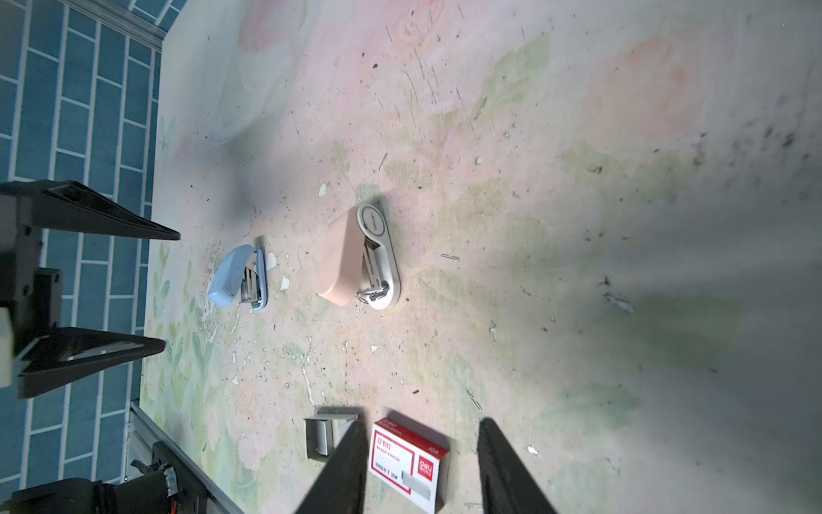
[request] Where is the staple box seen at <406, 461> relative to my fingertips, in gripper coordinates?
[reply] Left: 0.5 cm, then down: 8.6 cm, then forward: 4.5 cm.
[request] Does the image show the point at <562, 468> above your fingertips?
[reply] No.
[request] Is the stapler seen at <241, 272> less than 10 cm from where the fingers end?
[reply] No.
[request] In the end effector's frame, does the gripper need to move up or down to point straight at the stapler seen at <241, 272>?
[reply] Down.
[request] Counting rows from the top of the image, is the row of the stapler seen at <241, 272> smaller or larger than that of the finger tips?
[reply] Smaller.
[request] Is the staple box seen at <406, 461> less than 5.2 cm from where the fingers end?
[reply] No.
